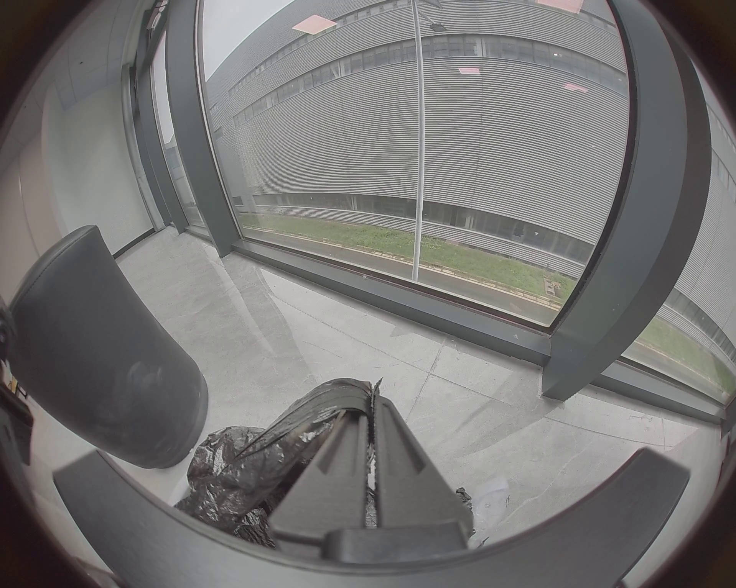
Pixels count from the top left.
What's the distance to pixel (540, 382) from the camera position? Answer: approximately 33.1 centimetres
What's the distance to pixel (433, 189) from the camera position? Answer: approximately 35.7 centimetres
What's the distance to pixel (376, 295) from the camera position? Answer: approximately 53.7 centimetres
